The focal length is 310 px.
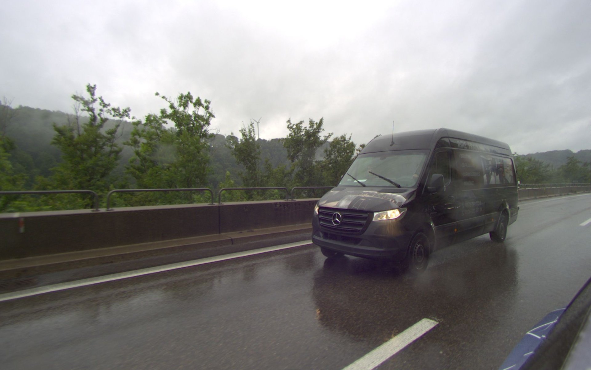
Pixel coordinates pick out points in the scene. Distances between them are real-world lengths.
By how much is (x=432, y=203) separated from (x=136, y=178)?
20.1m

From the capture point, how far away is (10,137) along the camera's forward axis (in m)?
17.3

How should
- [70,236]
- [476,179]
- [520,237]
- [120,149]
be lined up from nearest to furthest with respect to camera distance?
[70,236], [476,179], [520,237], [120,149]

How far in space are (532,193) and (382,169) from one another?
28.1 meters

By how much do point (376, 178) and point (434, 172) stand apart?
158cm

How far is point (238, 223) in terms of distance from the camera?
8.01 metres

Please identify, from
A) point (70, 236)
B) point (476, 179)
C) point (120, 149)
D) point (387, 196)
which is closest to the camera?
point (387, 196)

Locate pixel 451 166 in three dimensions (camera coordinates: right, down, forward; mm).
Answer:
(3136, -271, 5982)

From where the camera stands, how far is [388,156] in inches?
241

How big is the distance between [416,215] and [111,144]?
17530 millimetres

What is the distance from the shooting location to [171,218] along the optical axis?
687cm

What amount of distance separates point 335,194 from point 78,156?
16527 millimetres

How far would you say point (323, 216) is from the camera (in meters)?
5.76

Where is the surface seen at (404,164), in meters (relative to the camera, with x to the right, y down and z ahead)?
(2.64, -0.39, 7.15)

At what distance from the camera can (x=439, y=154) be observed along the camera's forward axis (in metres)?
5.53

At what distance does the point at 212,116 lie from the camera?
2193 centimetres

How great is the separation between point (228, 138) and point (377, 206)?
1318cm

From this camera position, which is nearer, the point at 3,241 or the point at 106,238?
the point at 3,241

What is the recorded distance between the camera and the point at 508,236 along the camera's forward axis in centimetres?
784

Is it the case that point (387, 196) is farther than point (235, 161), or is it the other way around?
point (235, 161)

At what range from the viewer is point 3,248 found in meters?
5.08

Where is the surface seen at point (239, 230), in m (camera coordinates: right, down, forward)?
(-1.37, 1.23, 7.97)

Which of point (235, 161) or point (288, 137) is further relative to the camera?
point (288, 137)
